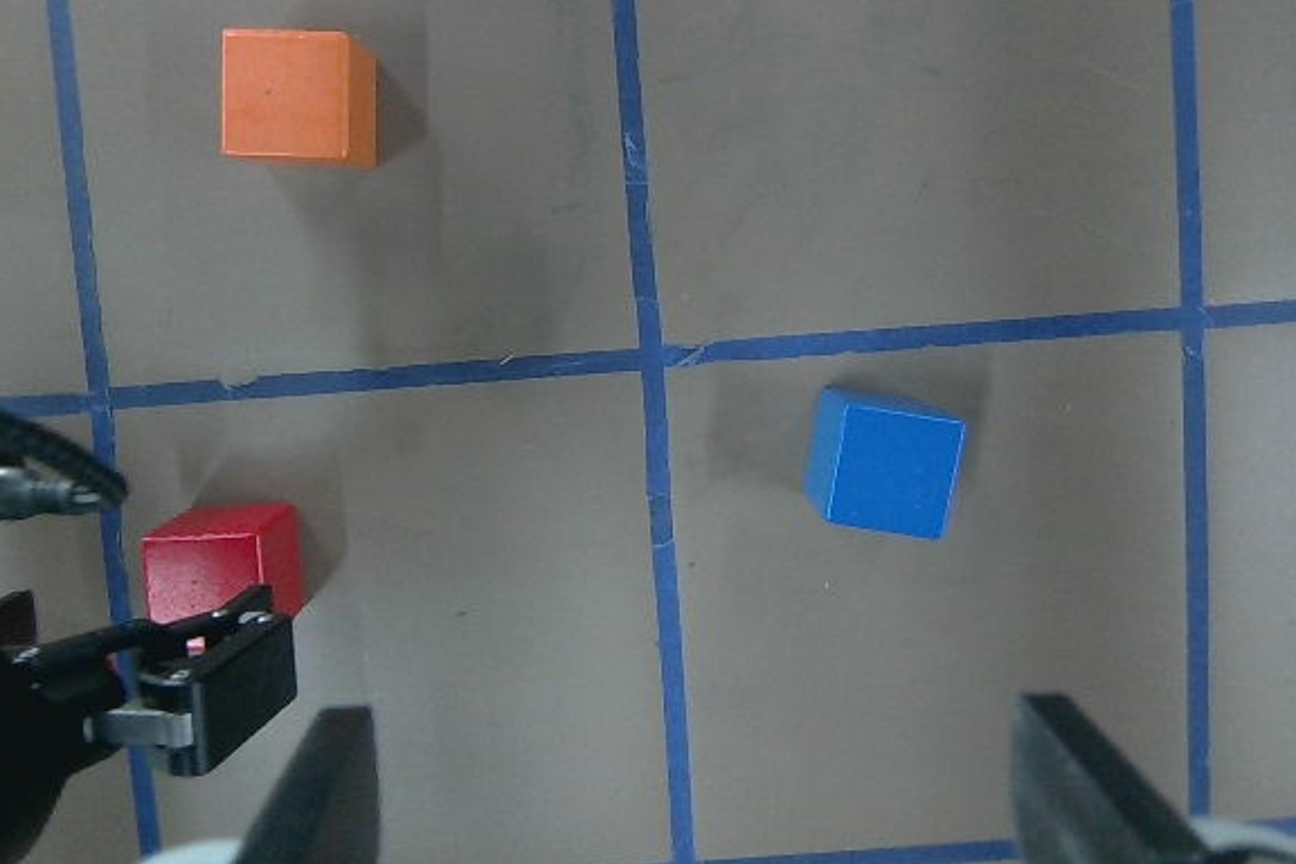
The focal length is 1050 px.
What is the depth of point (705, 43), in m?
0.447
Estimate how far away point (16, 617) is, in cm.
34.5
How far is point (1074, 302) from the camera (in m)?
0.455
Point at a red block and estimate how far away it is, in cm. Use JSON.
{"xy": [208, 554], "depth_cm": 41.9}
